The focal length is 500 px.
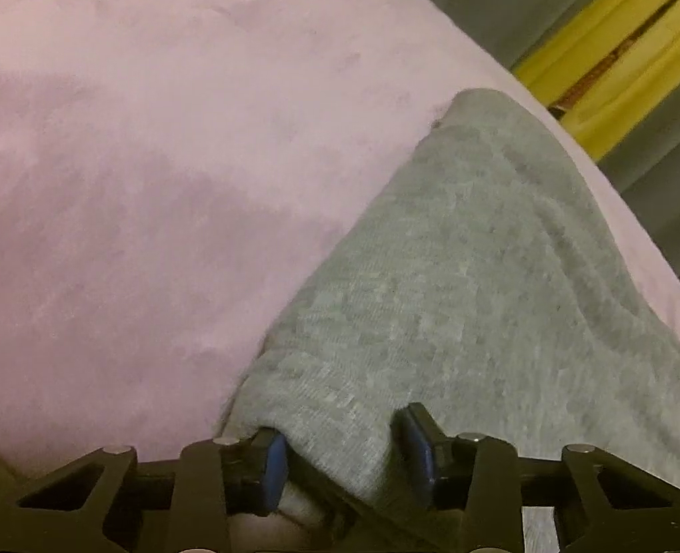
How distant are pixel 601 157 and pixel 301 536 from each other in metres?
1.271

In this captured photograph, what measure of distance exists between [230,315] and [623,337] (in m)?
0.233

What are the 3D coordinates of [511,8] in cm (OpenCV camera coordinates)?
(43.5, -69.8, 109.7)

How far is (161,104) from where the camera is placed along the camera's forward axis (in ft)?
0.772

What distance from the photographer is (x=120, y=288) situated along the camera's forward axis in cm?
17.7

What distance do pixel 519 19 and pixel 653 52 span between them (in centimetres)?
35.7

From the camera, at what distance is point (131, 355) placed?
0.543 feet

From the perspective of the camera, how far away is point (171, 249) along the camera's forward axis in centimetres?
19.8

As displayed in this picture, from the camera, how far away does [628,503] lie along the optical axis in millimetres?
77

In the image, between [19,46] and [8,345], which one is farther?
[19,46]

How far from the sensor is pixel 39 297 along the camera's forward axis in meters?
0.156

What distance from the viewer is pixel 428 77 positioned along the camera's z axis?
0.410 meters

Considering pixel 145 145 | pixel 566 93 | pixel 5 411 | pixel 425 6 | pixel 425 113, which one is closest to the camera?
pixel 5 411

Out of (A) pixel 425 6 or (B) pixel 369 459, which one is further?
(A) pixel 425 6

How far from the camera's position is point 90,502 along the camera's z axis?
70mm

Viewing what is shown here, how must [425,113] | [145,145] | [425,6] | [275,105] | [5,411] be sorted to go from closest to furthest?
1. [5,411]
2. [145,145]
3. [275,105]
4. [425,113]
5. [425,6]

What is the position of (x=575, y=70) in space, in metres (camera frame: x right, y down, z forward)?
(0.594, -0.534, 1.091)

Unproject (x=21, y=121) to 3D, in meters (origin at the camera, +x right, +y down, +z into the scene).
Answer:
(-0.145, -0.072, 0.184)

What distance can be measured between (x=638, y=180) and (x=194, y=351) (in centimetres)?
132.3

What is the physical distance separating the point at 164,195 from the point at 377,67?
0.235 m

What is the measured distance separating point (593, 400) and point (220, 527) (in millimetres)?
226

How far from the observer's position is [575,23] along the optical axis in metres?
1.029
